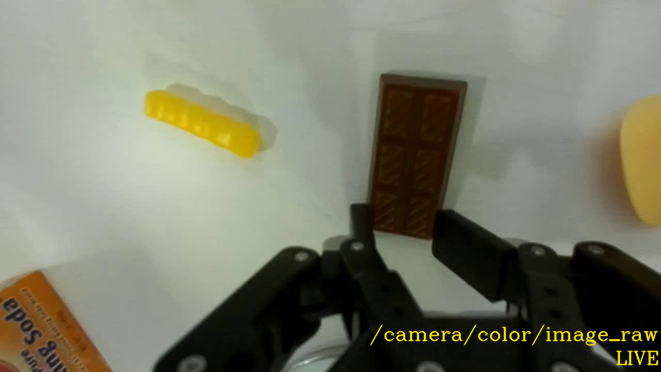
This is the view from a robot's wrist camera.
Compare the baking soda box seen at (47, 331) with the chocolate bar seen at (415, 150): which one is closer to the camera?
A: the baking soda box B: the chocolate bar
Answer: B
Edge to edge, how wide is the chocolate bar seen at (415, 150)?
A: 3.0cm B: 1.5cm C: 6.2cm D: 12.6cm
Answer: A
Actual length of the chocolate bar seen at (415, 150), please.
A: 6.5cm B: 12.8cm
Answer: A
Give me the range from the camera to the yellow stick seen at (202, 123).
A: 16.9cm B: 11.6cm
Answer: A
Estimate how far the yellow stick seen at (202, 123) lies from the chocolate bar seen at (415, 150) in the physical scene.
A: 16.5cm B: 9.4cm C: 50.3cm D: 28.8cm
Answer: B
